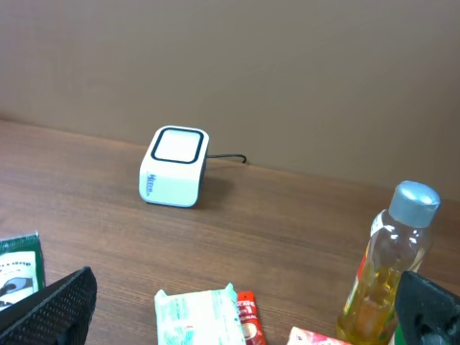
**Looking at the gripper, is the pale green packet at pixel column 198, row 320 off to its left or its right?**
left

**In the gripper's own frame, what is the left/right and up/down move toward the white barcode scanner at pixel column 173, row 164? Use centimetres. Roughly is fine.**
left: 11 cm, then down: 11 cm

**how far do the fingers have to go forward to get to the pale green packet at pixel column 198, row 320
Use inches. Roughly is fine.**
4 in

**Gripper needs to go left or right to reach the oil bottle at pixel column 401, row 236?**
right

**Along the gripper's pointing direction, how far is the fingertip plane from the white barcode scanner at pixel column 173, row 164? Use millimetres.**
351 mm

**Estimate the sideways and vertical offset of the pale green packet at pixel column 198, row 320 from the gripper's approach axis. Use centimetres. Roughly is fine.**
left: 4 cm, then down: 15 cm

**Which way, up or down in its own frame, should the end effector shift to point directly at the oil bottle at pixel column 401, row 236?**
down

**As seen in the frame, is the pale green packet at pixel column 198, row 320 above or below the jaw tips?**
below

